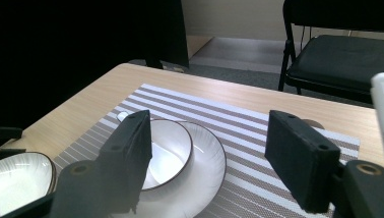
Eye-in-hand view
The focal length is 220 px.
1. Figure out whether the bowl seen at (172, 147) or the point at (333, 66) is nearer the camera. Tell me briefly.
The bowl seen at (172, 147) is closer to the camera.
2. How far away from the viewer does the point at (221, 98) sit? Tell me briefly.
That's 45.9 cm.
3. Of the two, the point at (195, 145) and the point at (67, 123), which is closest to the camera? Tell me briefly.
The point at (195, 145) sits closer.
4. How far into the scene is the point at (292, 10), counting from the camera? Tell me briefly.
74.4 cm or so.
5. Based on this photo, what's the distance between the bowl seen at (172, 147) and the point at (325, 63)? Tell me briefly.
It's about 80.3 cm.
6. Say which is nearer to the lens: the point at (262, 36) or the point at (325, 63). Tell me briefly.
The point at (325, 63) is the nearer one.
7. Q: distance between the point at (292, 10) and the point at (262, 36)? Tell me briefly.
About 80.1 cm, straight-line.
